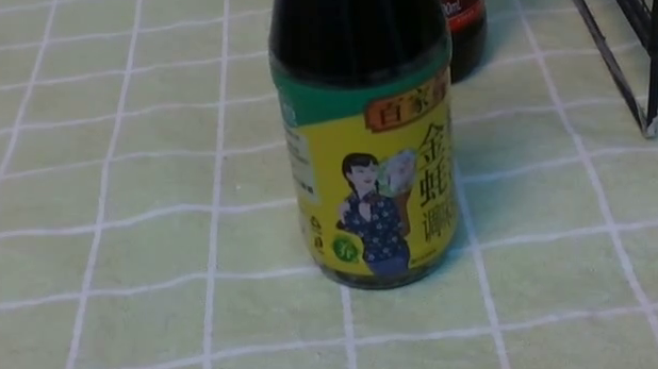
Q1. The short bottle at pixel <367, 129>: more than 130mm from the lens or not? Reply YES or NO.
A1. YES

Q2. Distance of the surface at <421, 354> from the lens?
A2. 31.6cm

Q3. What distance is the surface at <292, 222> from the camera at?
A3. 37.7cm

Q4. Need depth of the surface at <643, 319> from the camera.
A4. 31.8cm

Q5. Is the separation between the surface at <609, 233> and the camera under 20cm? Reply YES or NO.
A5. NO

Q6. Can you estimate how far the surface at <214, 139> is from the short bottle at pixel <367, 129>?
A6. 14.5cm

